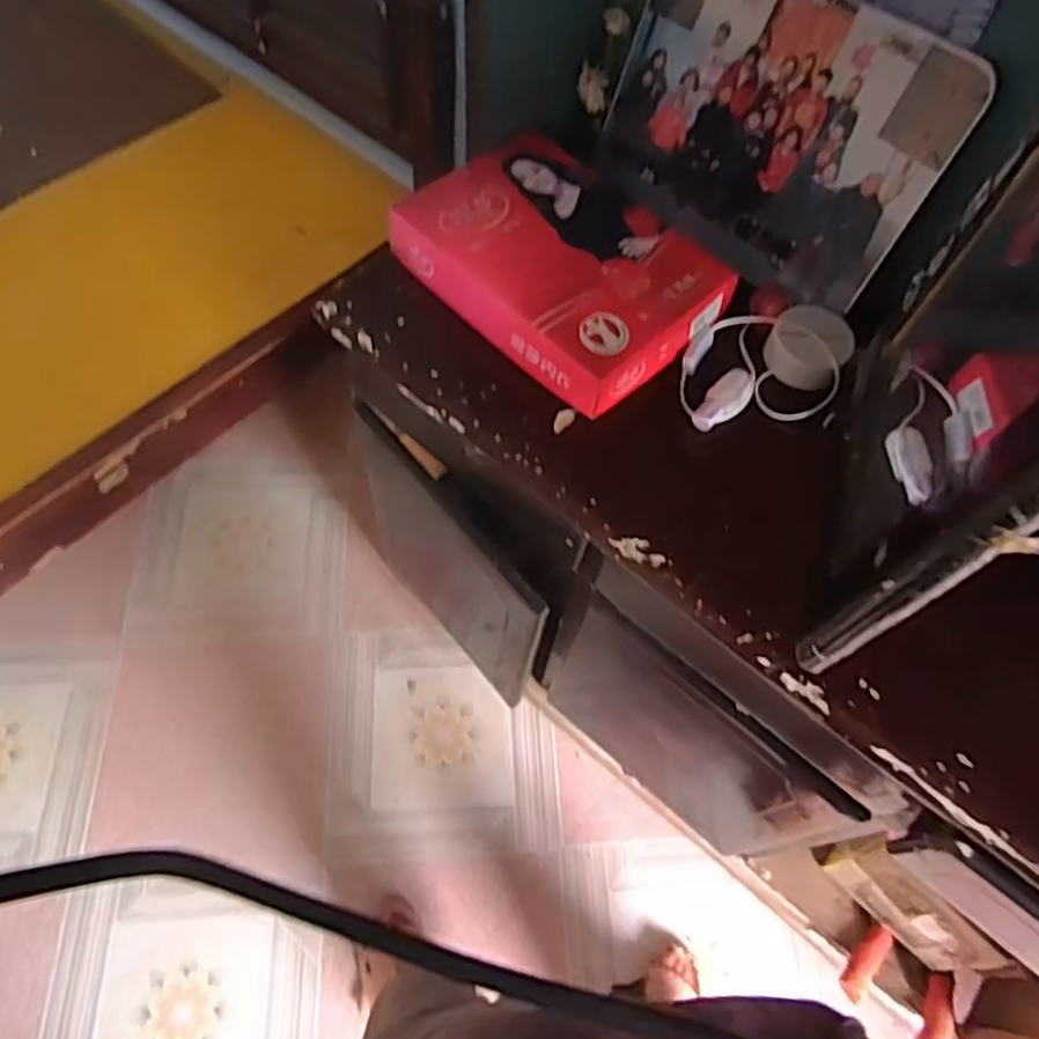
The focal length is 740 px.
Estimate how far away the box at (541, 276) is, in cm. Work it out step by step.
Endpoints: (437, 179), (673, 361)
Actual size ≈ 35.3 cm
Size in pixels = √((673 - 437)² + (361 - 179)²) = 298 px
Depth = focal length · actual size / size in pixels = 740 · 35.3 / 298 = 87.7 cm
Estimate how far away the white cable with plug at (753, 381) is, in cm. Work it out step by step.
Endpoints: (679, 373), (840, 372)
Actual size ≈ 18.6 cm
Size in pixels = √((840 - 679)² + (373 - 372)²) = 161 px
Depth = focal length · actual size / size in pixels = 740 · 18.6 / 161 = 85.5 cm
